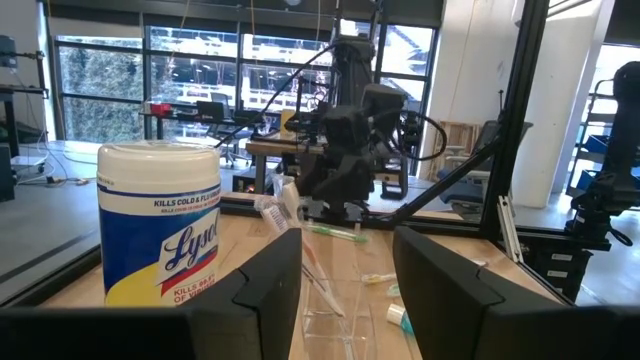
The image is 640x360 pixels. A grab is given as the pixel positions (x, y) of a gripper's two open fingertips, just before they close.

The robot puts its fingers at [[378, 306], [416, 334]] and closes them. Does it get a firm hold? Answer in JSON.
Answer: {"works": true}

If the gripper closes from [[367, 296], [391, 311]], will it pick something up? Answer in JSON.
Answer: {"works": false, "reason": "finger_hits_object"}

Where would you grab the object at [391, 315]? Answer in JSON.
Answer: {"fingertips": [[381, 320], [407, 319]]}

